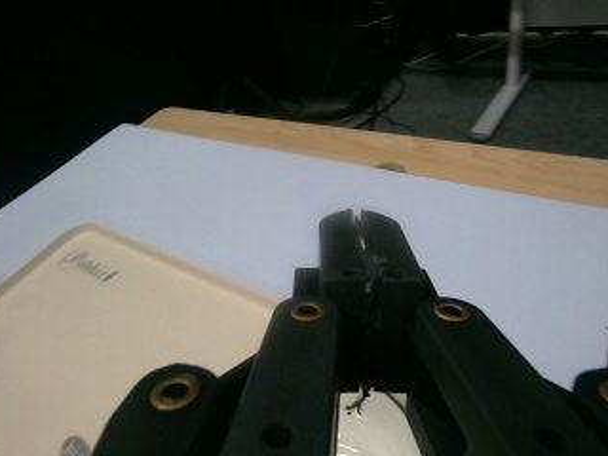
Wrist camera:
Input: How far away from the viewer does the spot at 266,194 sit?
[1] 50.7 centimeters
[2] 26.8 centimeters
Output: [1]
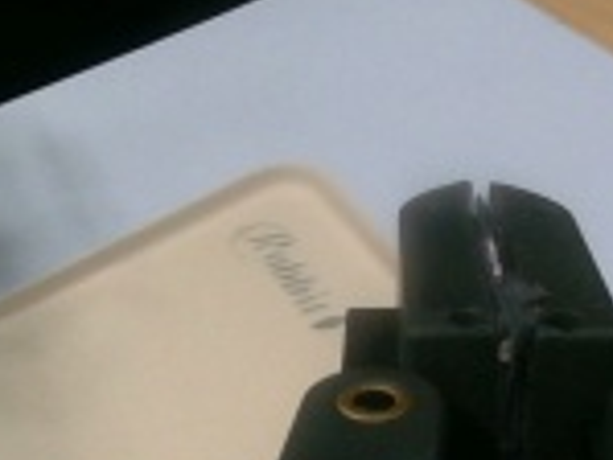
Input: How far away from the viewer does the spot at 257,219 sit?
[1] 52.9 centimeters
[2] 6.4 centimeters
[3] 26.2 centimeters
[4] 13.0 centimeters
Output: [1]
